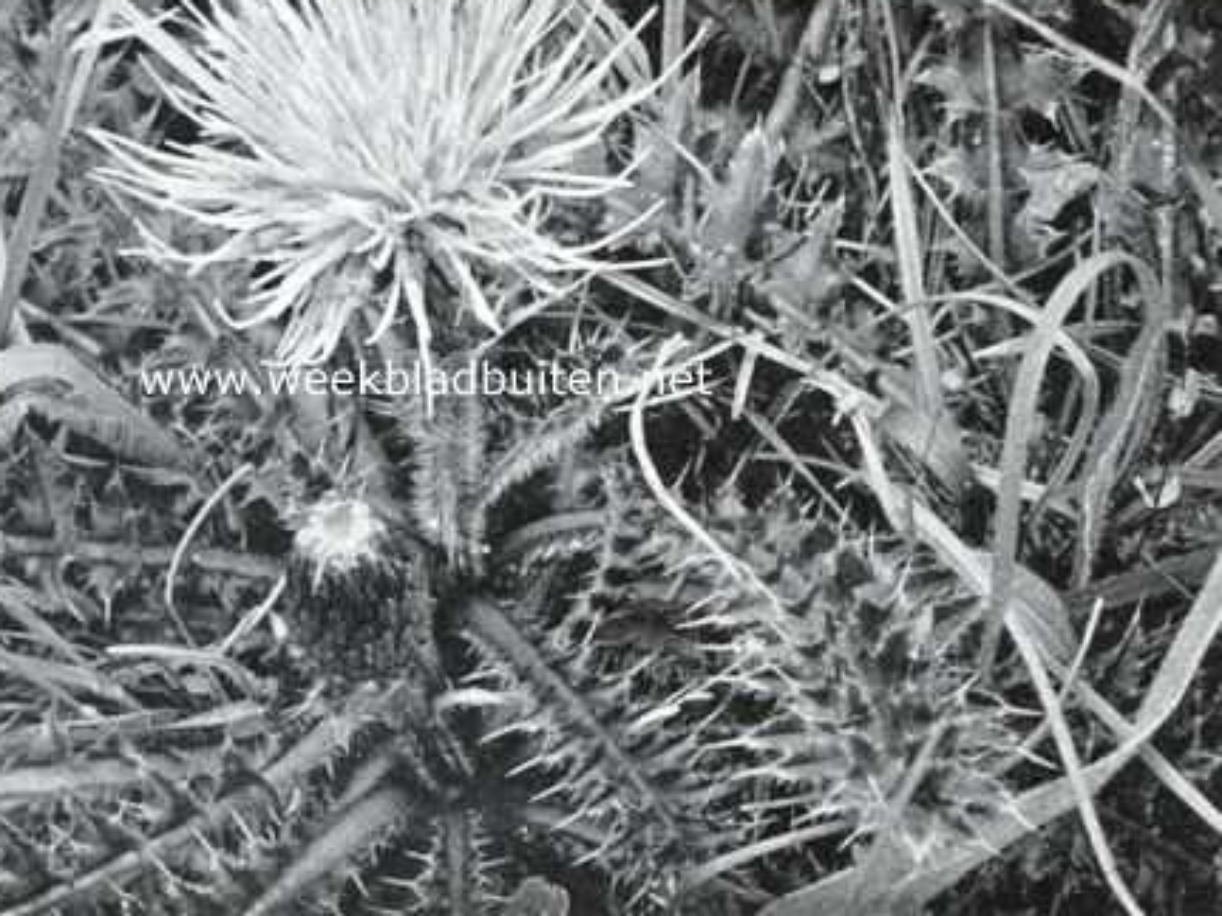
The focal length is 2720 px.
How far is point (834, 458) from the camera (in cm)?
21.2
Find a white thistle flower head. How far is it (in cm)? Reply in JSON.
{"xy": [387, 123], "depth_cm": 20.3}
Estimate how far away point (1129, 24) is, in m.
0.216
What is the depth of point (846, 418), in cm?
21.2
